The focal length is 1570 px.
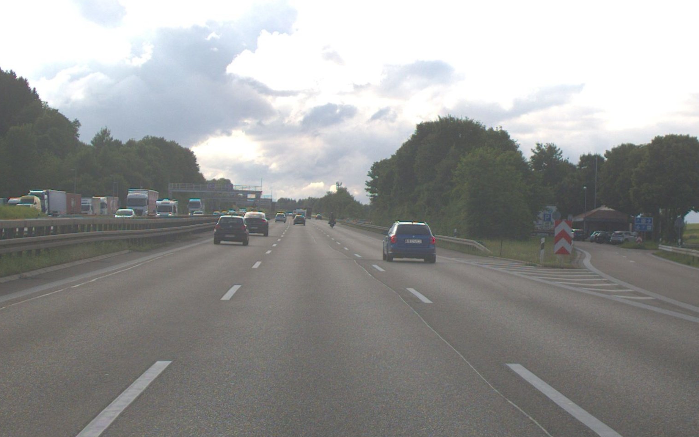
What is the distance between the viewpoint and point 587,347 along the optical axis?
1873 centimetres

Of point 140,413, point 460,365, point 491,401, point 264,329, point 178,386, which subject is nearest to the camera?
point 140,413

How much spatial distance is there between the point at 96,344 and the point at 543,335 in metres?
5.99

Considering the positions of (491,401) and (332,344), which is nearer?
(491,401)

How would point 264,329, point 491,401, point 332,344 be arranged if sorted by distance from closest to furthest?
point 491,401, point 332,344, point 264,329

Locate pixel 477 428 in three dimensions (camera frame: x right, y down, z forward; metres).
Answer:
(0.92, 1.51, 11.32)

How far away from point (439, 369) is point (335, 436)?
5.10 meters

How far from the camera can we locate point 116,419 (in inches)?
457

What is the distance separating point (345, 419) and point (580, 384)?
3.46 meters

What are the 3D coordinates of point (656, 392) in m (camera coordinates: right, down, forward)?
(2.76, 1.55, 14.13)

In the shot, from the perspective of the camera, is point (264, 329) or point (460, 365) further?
point (264, 329)

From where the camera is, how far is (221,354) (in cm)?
1704

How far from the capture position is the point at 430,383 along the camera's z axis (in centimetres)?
1441

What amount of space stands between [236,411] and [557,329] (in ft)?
33.5

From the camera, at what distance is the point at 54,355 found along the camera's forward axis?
16.7 m

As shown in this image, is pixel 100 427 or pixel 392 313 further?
pixel 392 313

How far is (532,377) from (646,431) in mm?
3651

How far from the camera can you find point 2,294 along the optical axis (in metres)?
27.6

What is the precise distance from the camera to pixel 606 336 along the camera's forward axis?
2056 centimetres

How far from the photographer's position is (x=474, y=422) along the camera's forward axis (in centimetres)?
1173

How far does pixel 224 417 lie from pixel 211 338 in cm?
760

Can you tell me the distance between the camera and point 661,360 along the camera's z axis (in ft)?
56.7

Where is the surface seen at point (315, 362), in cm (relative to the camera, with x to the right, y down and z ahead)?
(-36, 150, 1651)
